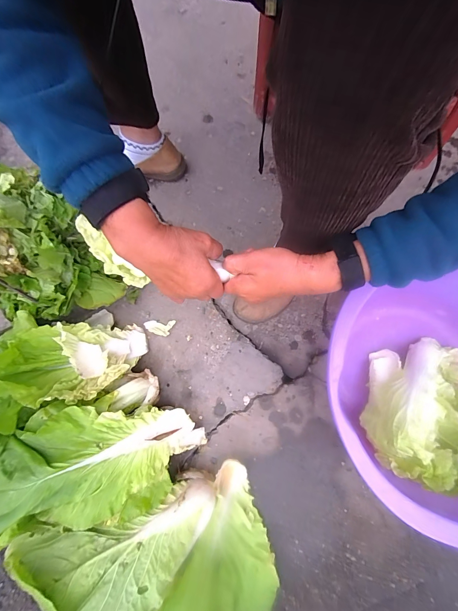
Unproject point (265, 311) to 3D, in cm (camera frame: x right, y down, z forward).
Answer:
(7.2, 1.5, 55.4)

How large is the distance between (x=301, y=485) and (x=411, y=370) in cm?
28.6

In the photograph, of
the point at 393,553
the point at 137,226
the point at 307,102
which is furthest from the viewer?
the point at 393,553

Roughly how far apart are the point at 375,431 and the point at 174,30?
107.3 cm

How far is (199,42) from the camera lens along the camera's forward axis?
2.625 ft

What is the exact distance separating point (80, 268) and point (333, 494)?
61.6 cm

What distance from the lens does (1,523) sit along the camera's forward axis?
36.5cm

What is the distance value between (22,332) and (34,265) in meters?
0.115

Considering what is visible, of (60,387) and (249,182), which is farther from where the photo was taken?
(249,182)

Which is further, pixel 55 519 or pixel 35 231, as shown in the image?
pixel 35 231

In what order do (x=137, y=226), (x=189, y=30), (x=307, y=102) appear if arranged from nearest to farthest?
(x=307, y=102), (x=137, y=226), (x=189, y=30)

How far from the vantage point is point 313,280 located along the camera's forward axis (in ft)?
1.038

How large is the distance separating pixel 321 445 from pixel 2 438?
1.693 feet

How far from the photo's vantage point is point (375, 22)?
0.153 metres

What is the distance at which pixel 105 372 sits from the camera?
493 millimetres

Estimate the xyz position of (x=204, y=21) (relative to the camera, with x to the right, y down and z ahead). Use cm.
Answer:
(-6.0, -73.4, 80.3)

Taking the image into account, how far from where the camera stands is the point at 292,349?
563 mm

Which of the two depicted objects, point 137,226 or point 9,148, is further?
point 9,148

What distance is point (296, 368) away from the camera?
553mm

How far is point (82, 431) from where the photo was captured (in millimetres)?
421

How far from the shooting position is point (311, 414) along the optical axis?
0.530 m

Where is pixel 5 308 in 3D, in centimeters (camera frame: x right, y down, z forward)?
(-40.0, 0.8, 53.2)

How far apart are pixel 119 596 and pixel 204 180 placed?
2.448ft
